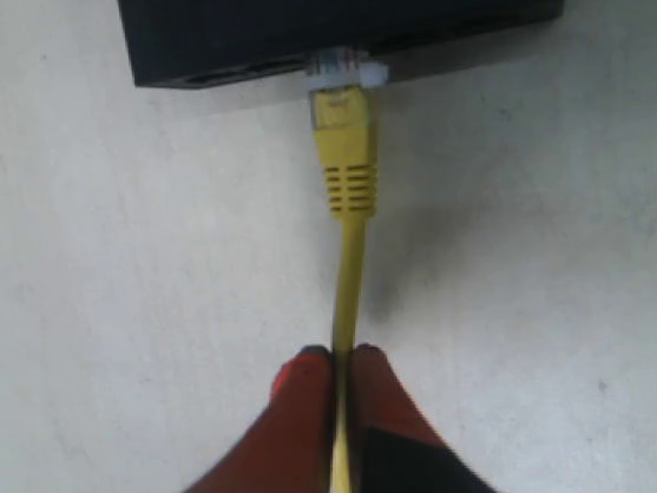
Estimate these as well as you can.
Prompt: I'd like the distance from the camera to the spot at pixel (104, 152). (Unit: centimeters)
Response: 16.0

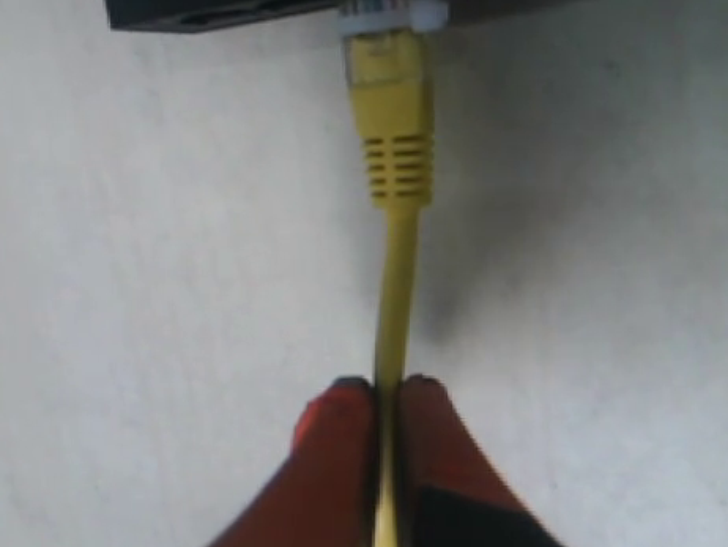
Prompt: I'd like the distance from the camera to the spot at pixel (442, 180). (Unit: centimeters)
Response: 13.4

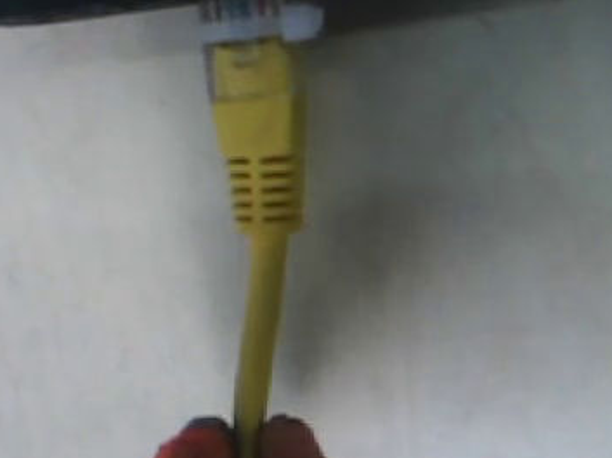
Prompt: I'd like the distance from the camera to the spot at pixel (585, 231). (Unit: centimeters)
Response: 12.4

